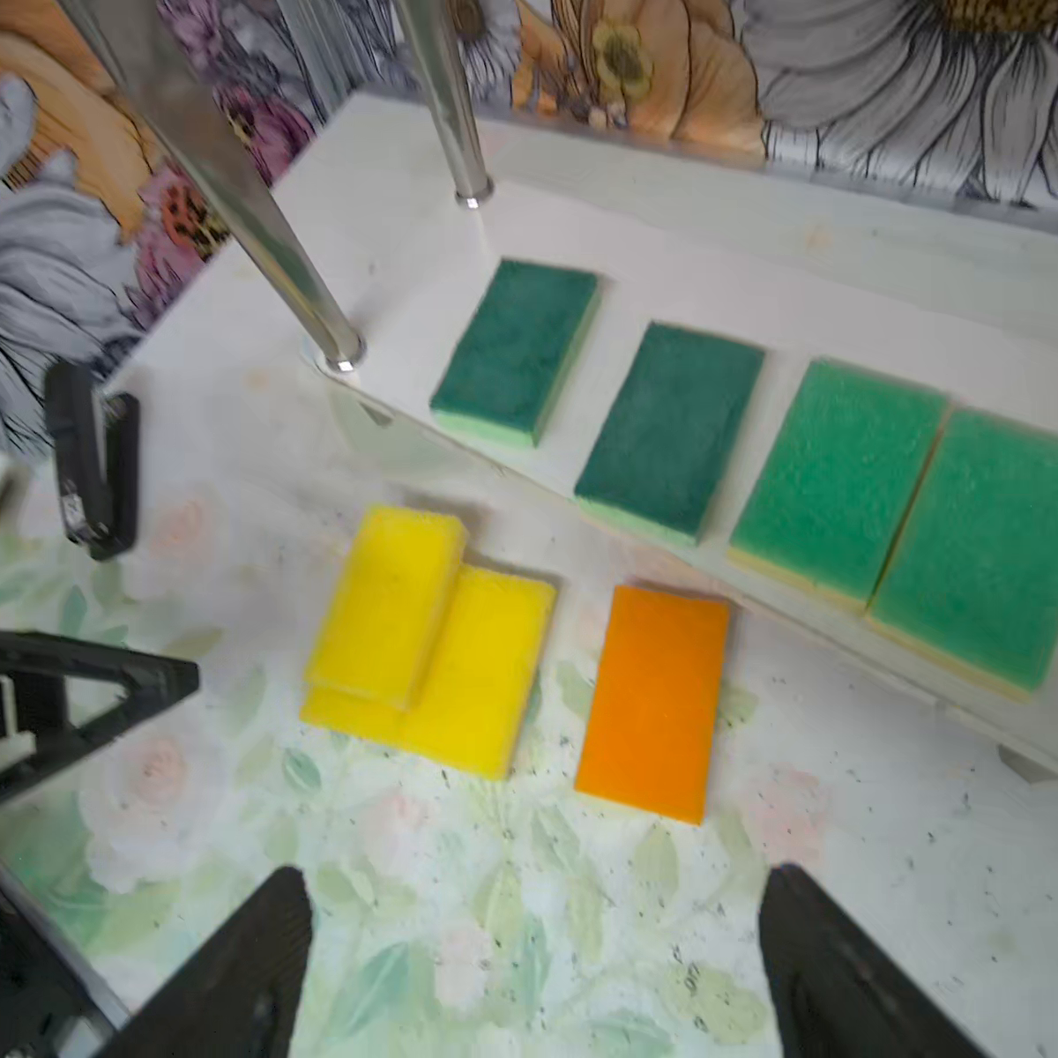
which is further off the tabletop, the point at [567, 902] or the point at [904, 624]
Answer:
the point at [904, 624]
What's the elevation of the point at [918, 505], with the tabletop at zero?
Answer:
around 87 mm
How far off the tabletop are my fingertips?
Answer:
around 259 mm
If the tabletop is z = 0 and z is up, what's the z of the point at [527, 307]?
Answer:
around 86 mm
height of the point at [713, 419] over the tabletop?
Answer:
around 86 mm
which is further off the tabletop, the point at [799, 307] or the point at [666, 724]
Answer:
the point at [799, 307]
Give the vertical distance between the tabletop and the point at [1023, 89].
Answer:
around 55 mm
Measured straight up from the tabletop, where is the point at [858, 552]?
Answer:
around 86 mm
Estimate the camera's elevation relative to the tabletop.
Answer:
around 364 mm
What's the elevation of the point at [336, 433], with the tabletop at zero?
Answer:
around 0 mm
